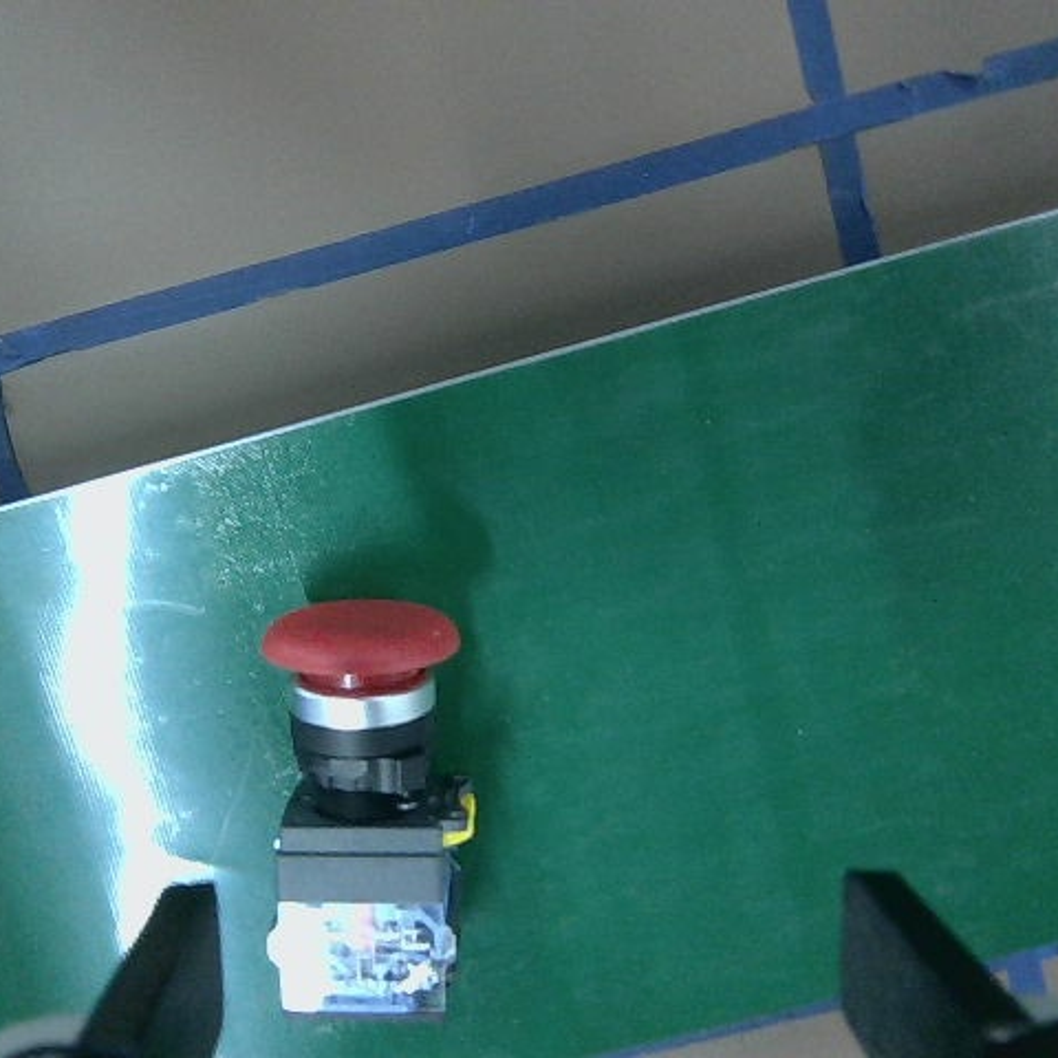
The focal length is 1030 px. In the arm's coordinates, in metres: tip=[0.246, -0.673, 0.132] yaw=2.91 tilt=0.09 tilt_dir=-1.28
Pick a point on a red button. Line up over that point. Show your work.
Red button: pixel (351, 644)
Going straight down, the gripper lands at: (516, 782)
Gap right in the image ≈ -0.032 m
Gap up in the image ≈ 0.035 m
Image right, in the arm's axes = (cos(yaw), sin(yaw)) = (cos(2.91), sin(2.91)) = (-0.973, 0.230)
Image up, in the arm's axes = (-sin(yaw), cos(yaw)) = (-0.230, -0.973)
Move = gap right × image right + gap up × image up = -0.032 × (-0.973, 0.230) + 0.035 × (-0.230, -0.973) = (0.023, -0.041) m
New position = tip + move = (0.246, -0.673) + (0.023, -0.041) = (0.269, -0.714) m
Length of the move = √(0.023² + (-0.041)²) = 0.047 m
Lined up before the move (within 0.02 m)? 0.047 ≥ 0.02, so no
